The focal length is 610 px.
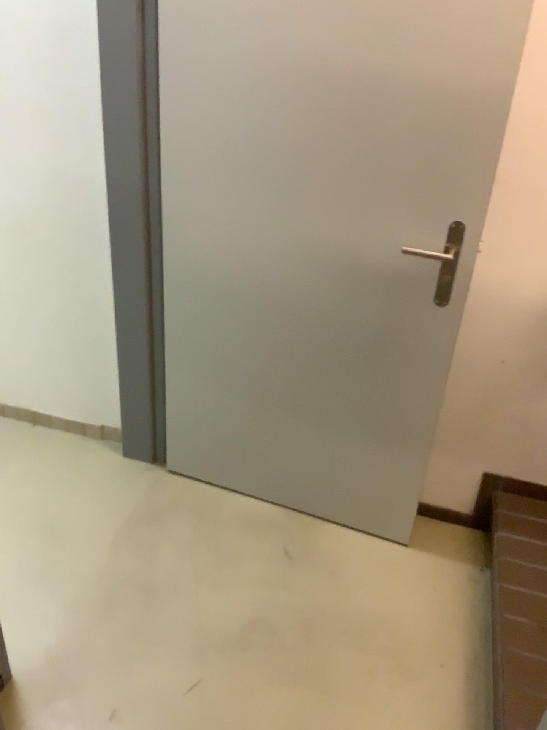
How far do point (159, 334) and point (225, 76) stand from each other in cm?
86

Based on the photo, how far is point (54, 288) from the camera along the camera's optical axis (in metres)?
2.24

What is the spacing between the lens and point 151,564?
1.91 metres

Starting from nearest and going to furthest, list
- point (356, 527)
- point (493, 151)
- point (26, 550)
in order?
point (493, 151) < point (26, 550) < point (356, 527)

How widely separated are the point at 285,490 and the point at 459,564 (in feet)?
2.04

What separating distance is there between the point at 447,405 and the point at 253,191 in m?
0.92

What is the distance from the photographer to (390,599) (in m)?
1.85

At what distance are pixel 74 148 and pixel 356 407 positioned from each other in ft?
4.02

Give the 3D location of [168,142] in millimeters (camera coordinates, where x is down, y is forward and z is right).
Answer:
(-627, 1789, -305)

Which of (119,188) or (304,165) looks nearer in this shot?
(304,165)

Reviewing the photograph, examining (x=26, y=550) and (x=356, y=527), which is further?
(x=356, y=527)

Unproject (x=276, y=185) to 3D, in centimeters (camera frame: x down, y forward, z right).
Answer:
(-48, 170, 1)

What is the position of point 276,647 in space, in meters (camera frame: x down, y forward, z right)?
(0.79, 1.67, 0.01)

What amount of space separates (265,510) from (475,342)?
3.03ft

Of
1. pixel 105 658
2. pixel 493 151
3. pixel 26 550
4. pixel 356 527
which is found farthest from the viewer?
pixel 356 527

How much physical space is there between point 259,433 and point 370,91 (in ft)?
3.69

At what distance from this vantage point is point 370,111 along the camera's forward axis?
5.02ft

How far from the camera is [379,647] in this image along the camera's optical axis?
170 cm

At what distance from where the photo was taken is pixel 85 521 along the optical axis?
2059mm

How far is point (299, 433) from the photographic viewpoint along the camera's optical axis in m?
2.03

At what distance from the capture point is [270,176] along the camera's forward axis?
1.70 metres

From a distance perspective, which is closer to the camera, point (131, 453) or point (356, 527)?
point (356, 527)

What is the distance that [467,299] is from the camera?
5.94ft
